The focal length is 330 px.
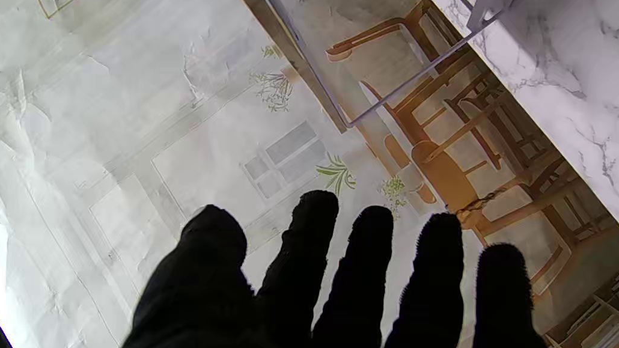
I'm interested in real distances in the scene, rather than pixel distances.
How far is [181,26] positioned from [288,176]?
15.25 inches

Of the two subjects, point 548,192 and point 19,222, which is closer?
point 548,192

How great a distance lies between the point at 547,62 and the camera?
284 mm

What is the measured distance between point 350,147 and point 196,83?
1.102ft

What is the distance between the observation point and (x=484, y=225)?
0.563 m

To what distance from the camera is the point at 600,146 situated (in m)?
0.285

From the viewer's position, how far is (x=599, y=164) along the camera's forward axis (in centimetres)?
30.0

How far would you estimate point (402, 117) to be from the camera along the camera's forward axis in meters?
0.593

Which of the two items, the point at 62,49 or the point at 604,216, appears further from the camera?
the point at 62,49

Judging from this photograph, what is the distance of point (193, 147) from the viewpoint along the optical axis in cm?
65.4

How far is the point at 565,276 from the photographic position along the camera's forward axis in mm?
542

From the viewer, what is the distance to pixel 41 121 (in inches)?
28.95

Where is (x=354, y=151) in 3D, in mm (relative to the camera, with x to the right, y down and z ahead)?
(84, -40, 600)

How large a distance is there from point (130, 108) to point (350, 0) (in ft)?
1.608

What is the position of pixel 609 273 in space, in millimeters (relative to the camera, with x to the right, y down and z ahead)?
(535, 176, 545)

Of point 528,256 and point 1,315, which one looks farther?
point 1,315

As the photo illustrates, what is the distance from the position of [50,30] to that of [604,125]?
3.306 feet
